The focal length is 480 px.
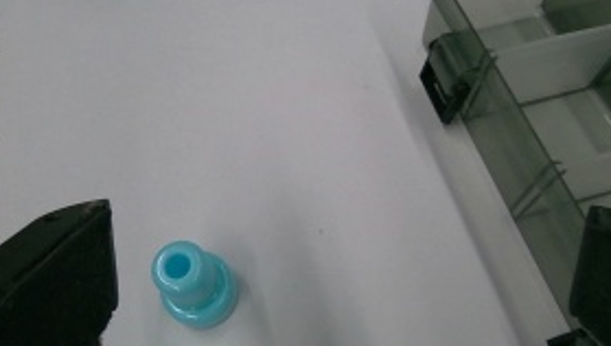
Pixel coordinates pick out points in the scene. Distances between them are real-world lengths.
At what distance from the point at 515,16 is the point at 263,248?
0.164m

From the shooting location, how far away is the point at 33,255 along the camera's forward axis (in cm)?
6.8

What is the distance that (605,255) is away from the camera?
0.072 metres

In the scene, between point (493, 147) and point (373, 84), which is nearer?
point (493, 147)

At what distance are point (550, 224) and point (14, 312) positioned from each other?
15.6cm

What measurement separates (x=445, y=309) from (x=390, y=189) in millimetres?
51

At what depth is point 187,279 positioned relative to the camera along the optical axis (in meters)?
0.142

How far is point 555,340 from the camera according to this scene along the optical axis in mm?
157

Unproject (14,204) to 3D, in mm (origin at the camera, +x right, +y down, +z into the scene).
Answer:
(-124, 14, 197)

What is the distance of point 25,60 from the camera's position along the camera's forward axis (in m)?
0.234

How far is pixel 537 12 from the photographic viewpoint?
232 millimetres

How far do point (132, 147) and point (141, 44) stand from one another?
0.060m

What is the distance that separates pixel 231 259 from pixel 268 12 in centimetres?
13.0

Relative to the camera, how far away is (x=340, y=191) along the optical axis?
196 millimetres

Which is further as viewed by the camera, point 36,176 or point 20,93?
point 20,93

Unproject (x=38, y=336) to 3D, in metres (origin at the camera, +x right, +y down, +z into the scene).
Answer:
(-0.038, 0.023, 0.066)

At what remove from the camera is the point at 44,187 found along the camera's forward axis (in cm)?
20.1

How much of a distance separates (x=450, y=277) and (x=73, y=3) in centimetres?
23.2

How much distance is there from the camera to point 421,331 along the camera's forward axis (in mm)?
169

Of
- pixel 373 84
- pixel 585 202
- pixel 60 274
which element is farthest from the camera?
pixel 373 84

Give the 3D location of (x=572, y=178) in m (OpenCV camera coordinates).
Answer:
(0.091, 0.002, 0.163)

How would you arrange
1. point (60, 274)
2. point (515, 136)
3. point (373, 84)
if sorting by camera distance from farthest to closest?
point (373, 84)
point (515, 136)
point (60, 274)

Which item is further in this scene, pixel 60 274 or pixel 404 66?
pixel 404 66
